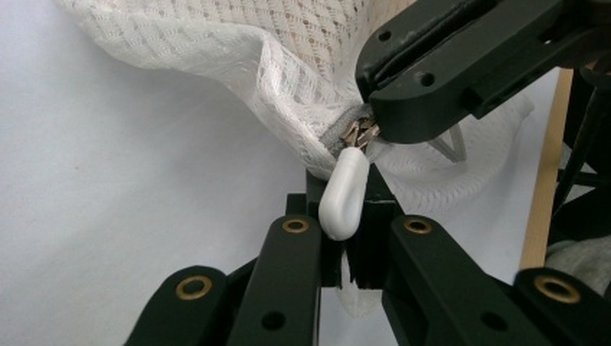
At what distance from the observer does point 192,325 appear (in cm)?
5.0

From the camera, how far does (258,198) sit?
0.15 m

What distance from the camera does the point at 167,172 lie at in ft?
0.45

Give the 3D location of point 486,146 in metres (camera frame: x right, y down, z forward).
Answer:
(0.121, -0.018, 0.209)

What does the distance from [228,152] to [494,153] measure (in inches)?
6.89

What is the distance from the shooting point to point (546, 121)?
0.27m

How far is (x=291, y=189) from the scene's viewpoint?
153mm

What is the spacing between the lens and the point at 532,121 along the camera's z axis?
25.7 cm

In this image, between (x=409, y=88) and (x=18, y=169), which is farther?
(x=18, y=169)

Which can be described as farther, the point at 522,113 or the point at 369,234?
the point at 522,113

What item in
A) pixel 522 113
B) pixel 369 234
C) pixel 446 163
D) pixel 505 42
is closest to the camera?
pixel 505 42

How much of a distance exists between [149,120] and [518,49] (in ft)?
0.46

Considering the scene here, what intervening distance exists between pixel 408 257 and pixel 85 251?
4.51 inches

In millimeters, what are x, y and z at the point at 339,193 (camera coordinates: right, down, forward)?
(8, 5, 76)

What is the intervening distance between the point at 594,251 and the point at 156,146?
30.8cm

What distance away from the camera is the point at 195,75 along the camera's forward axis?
6.26 inches

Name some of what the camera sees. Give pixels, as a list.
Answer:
- small metal slider (360, 133)

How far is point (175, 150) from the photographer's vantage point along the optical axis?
141 mm
